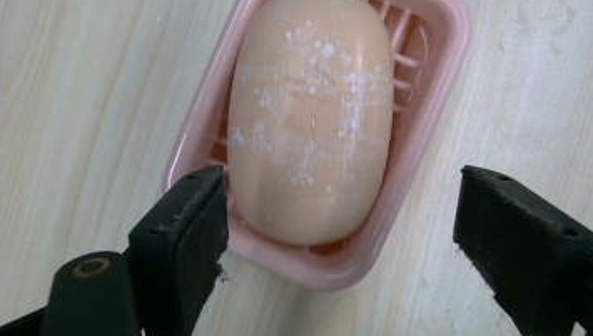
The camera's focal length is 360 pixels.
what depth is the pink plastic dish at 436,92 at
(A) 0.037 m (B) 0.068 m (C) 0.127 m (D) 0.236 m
C

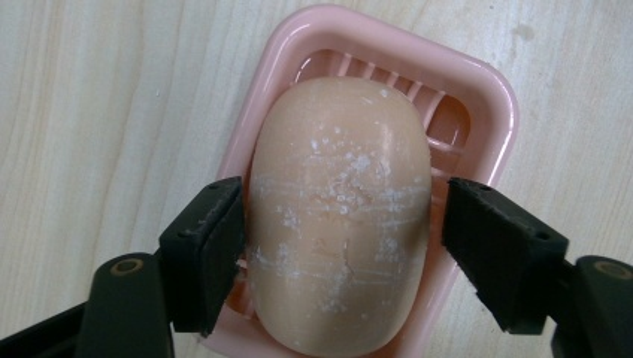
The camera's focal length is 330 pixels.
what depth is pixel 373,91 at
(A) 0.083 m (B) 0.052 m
A

